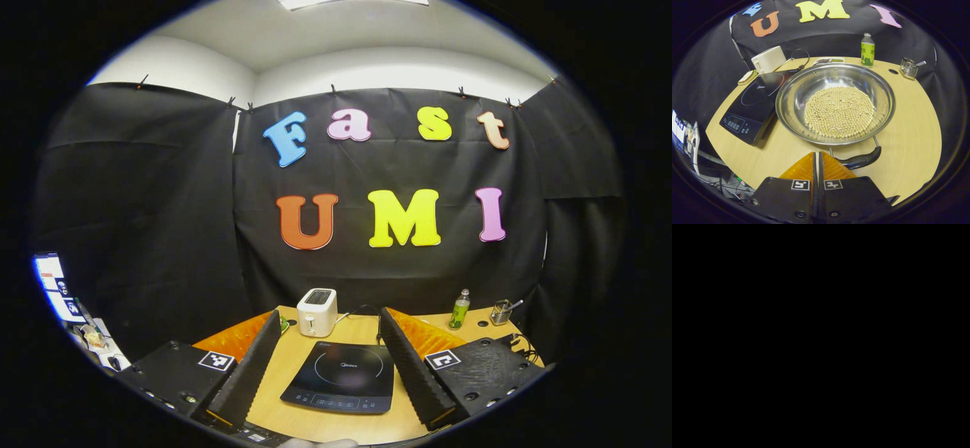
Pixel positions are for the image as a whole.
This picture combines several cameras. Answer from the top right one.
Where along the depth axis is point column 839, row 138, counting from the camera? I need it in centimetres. Its depth is about 20.0 cm.
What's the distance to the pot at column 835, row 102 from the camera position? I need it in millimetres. Close to 265 mm.
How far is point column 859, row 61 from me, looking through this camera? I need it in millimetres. Approximately 471 mm.
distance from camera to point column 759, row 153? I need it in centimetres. I'd say 20.8 cm.
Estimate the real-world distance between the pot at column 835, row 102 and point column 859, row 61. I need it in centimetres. I'd say 40.6 cm.
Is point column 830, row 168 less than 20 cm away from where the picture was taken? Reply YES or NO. YES
